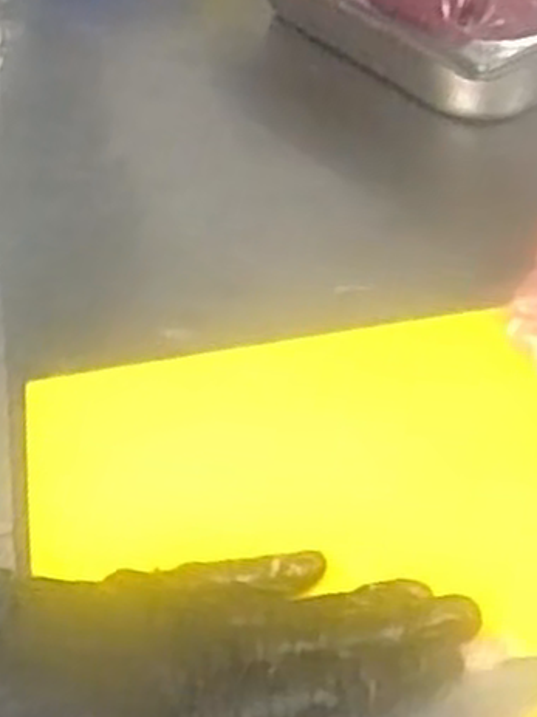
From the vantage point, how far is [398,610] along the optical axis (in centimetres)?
40.9

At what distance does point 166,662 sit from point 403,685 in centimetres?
7.5

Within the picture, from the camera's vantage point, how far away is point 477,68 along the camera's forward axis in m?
0.621

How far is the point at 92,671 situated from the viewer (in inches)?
14.06

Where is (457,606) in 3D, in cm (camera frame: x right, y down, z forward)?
(6.2, 8.1, 40.8)

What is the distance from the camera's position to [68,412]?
533 mm

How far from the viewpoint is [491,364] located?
523mm

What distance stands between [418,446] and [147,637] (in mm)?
180

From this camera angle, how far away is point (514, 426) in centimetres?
51.3

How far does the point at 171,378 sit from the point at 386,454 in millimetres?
101

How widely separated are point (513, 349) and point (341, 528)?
10.8cm

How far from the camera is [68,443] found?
1.772 ft

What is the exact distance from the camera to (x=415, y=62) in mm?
662

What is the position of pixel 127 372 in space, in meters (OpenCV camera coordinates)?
(-0.062, 0.006, 0.535)

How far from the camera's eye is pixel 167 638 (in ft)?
1.271

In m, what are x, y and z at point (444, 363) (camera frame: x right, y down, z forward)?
(0.078, 0.002, 0.530)
